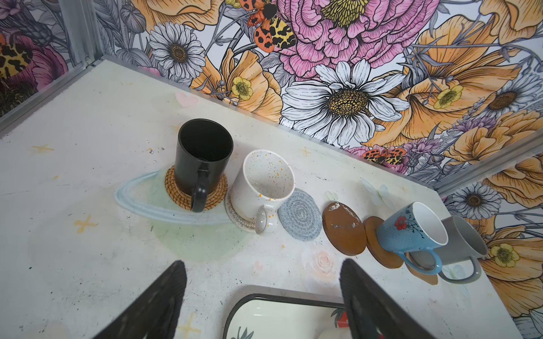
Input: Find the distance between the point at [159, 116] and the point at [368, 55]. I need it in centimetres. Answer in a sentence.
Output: A string stretched from the point at [159, 116] to the point at [368, 55] would measure 48.5 cm.
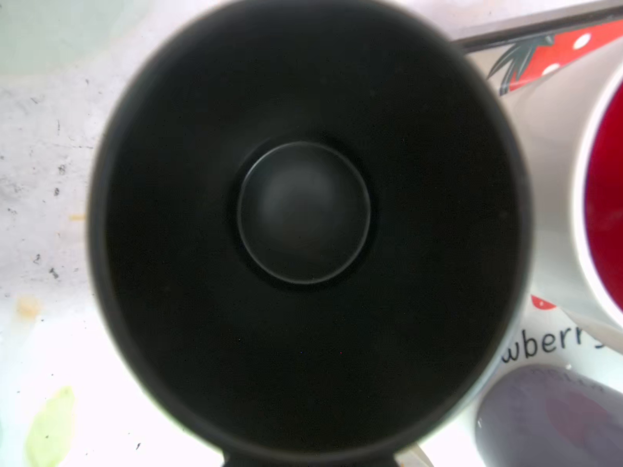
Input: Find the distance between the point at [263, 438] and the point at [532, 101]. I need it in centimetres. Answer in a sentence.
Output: A string stretched from the point at [263, 438] to the point at [532, 101] would measure 12.1 cm.
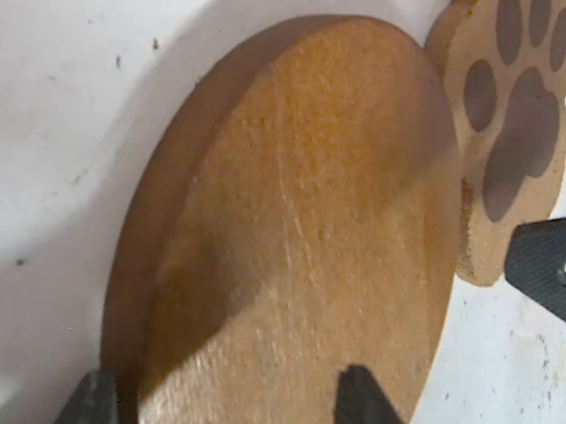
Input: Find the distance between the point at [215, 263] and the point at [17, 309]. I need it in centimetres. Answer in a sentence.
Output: A string stretched from the point at [215, 263] to the point at [17, 309] would measure 3.2 cm.
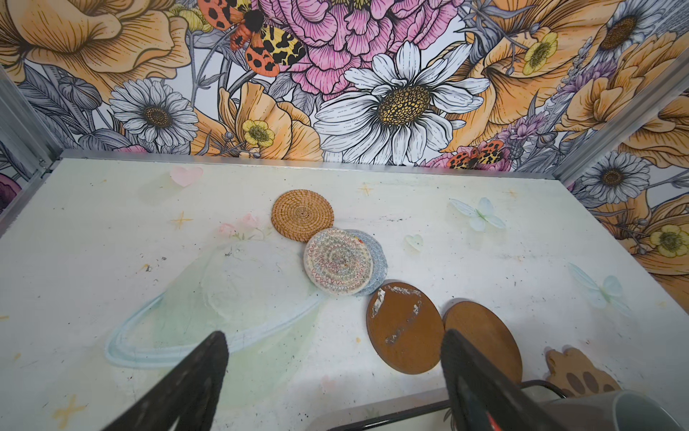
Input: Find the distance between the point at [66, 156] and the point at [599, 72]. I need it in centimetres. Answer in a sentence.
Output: A string stretched from the point at [66, 156] to the point at [599, 72] would measure 102.9 cm.
